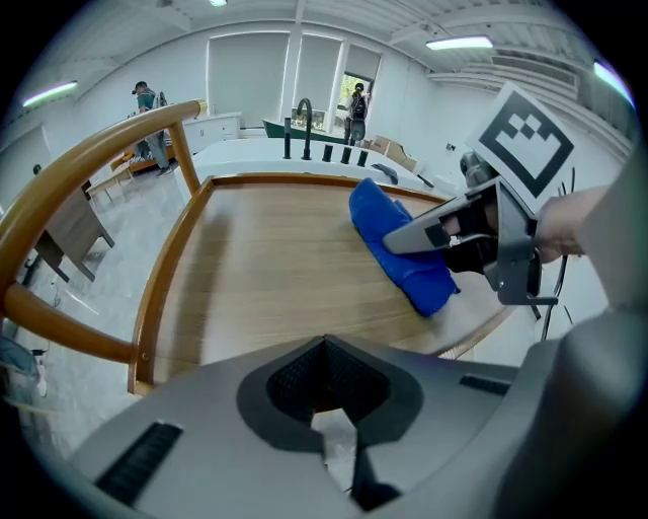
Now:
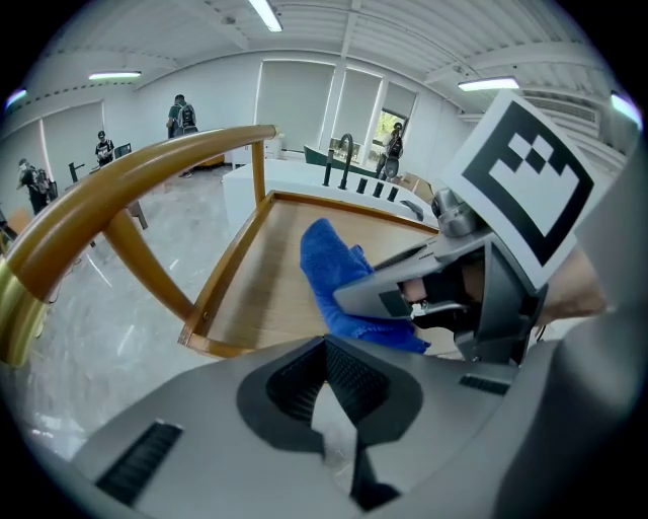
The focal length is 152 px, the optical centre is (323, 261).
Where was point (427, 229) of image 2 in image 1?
[403, 193]
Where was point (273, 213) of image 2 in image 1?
[212, 203]
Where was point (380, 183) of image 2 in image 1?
[347, 149]
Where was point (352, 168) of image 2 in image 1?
[315, 136]
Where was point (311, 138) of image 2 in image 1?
[271, 112]
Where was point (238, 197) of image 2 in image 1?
hidden
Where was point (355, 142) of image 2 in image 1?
[319, 109]
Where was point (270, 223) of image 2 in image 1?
[208, 217]
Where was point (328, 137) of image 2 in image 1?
[289, 108]
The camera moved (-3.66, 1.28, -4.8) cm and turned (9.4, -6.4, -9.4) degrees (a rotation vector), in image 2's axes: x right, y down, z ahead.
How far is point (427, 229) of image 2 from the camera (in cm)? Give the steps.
Match in image 1: (403, 193)
Lens distortion: too large to triangulate
Depth ~ 33.0 cm
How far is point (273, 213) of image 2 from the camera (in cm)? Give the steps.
Match in image 1: (212, 203)
Lens distortion: too large to triangulate
Depth ~ 26.0 cm
